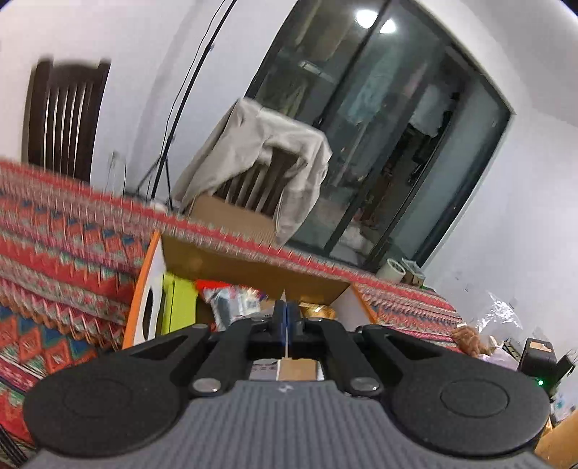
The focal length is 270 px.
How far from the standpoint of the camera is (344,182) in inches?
85.28

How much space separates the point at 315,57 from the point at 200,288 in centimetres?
181.2

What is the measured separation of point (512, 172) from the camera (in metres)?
1.840

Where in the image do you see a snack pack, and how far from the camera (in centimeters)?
(229, 305), 31.2 centimeters

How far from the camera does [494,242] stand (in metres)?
1.968

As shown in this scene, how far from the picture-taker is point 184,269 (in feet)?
1.146

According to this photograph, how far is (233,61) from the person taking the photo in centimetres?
132.4

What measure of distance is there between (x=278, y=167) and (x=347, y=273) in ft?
2.167

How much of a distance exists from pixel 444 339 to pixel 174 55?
1842mm

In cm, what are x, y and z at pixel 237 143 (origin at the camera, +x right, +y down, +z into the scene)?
(-19.6, -38.8, 101.4)

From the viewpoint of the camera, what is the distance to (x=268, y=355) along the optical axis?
0.305 feet

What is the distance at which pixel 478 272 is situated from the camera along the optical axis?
2.057 metres

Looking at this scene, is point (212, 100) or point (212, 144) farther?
point (212, 100)

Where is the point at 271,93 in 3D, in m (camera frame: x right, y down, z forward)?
(-0.105, -0.997, 1.644)

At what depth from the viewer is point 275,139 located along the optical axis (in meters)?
1.047

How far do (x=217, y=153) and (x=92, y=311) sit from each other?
88.6 cm

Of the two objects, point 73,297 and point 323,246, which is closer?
point 73,297

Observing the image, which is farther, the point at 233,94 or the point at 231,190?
the point at 233,94
